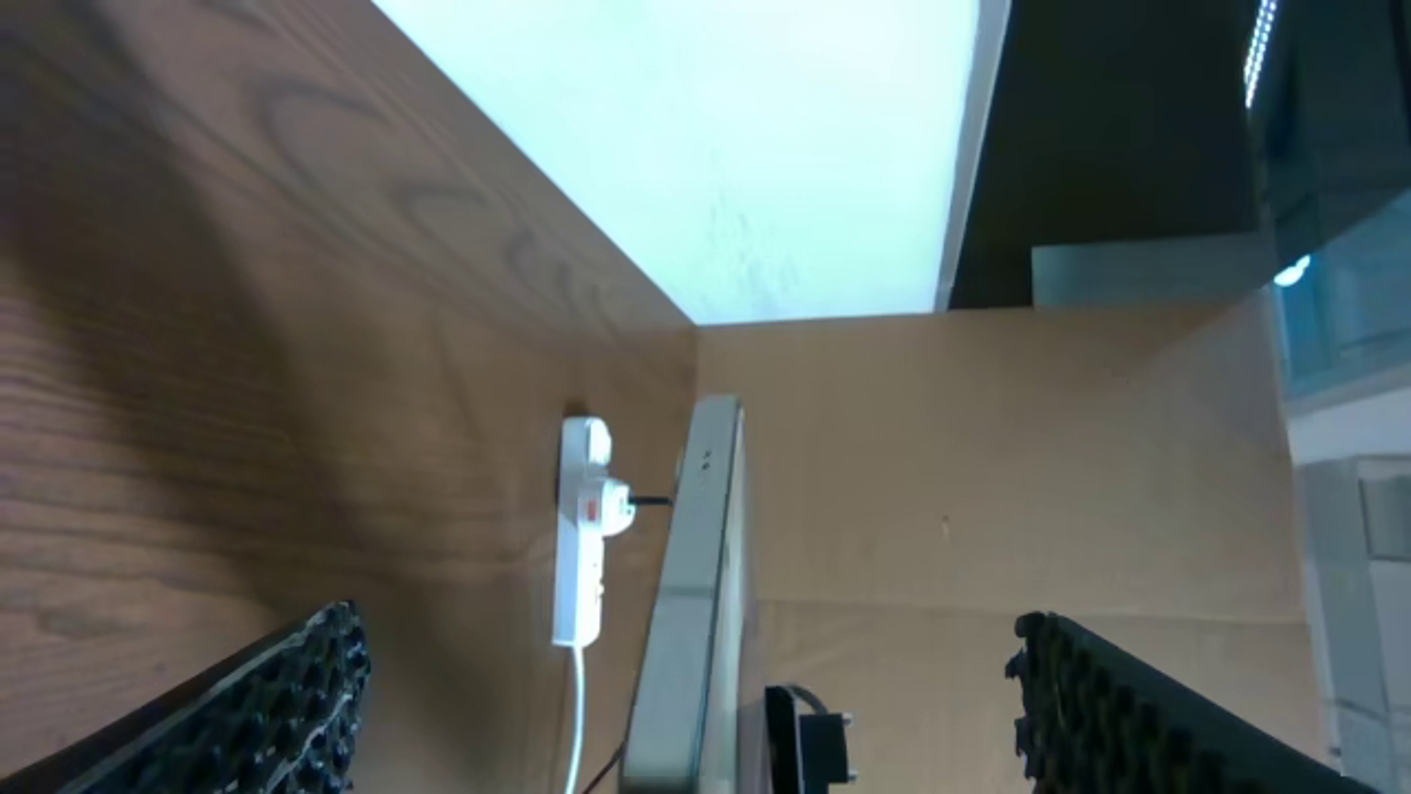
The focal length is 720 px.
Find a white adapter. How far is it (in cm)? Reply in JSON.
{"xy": [596, 508], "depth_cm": 63.3}
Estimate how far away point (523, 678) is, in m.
0.590
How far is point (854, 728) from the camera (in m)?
0.962
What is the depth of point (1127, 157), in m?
0.812
